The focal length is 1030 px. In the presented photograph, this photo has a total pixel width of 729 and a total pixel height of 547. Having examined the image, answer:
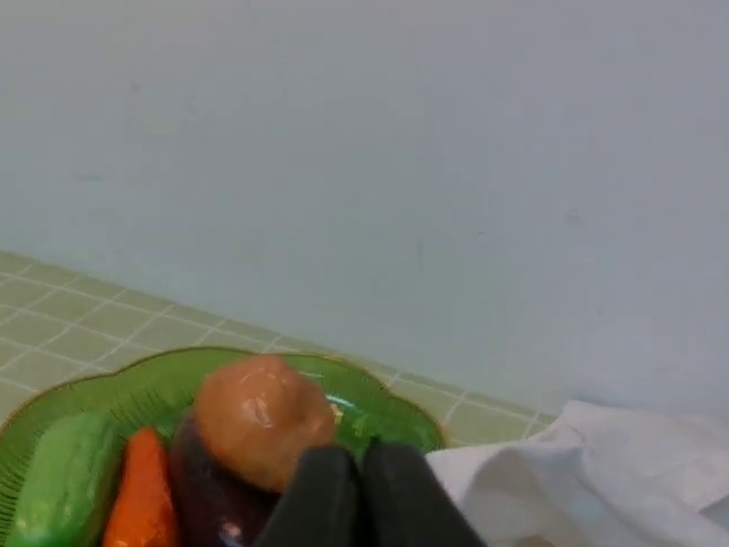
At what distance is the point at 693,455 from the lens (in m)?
0.52

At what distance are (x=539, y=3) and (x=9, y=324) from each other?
41.9cm

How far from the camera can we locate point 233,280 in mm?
732

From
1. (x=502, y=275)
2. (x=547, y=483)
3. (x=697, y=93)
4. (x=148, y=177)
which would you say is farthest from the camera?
(x=148, y=177)

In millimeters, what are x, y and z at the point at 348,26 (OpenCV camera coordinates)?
(-9, -145, 601)

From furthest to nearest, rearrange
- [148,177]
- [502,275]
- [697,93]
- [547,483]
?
1. [148,177]
2. [502,275]
3. [697,93]
4. [547,483]

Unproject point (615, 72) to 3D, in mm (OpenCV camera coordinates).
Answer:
(131, -105, 544)

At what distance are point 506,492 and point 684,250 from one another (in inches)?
8.08

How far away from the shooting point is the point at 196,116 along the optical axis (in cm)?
68.2

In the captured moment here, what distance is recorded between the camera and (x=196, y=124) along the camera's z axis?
0.69 m

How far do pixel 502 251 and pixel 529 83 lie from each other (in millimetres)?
108

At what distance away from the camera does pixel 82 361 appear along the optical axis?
2.203ft

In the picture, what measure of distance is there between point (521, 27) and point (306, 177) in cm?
17.7

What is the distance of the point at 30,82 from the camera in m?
0.74

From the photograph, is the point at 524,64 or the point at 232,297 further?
the point at 232,297

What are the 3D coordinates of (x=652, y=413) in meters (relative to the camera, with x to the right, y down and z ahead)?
(0.170, 0.083, 0.628)

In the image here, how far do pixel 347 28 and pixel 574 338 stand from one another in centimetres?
22.9

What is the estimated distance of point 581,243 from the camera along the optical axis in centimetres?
59.8

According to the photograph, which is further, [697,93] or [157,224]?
[157,224]

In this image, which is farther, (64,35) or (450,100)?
(64,35)

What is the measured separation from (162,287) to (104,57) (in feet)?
0.58

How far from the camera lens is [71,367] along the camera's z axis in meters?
0.66

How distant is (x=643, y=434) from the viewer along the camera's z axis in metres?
0.54
